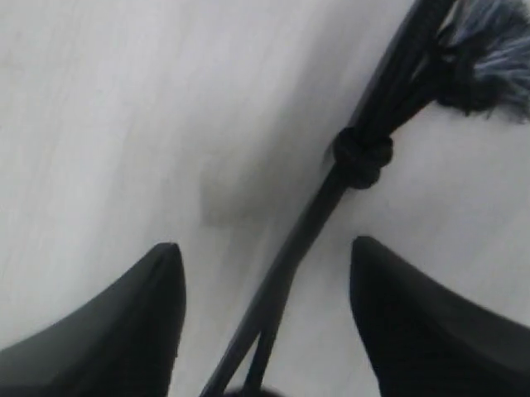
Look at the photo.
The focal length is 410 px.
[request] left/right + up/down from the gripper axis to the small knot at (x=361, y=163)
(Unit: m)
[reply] Right: 0.03 meters and up: 0.03 meters
